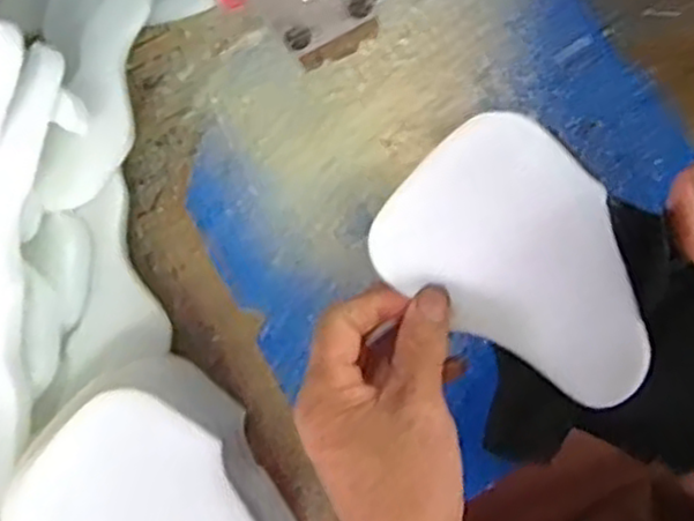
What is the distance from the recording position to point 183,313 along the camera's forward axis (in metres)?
0.55

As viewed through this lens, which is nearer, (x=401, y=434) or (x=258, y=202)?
(x=401, y=434)

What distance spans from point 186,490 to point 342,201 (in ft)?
0.64

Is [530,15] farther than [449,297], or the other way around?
[530,15]

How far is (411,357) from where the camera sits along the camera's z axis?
14.56 inches

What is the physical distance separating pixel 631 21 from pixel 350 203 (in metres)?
0.23

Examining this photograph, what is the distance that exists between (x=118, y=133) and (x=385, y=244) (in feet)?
0.74

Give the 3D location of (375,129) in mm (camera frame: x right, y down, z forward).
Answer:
(21, -86, 536)

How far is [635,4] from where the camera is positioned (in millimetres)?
528

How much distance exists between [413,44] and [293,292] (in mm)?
183

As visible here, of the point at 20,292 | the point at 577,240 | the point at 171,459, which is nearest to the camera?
the point at 577,240

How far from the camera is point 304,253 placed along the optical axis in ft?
1.75

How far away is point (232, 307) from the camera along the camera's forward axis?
54.2 cm

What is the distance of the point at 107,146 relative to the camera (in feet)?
1.72

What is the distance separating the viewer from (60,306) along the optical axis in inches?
20.42

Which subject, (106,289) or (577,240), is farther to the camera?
(106,289)

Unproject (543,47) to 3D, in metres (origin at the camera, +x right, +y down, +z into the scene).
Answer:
(0.132, -0.143, 0.528)

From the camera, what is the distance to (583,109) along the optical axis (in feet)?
1.70

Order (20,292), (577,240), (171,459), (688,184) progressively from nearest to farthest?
1. (688,184)
2. (577,240)
3. (171,459)
4. (20,292)

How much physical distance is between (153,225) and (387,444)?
27.3 cm

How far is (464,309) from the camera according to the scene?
0.38m

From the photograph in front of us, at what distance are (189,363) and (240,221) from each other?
0.09 meters

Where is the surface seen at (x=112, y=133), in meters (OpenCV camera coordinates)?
(-0.138, -0.078, 0.525)
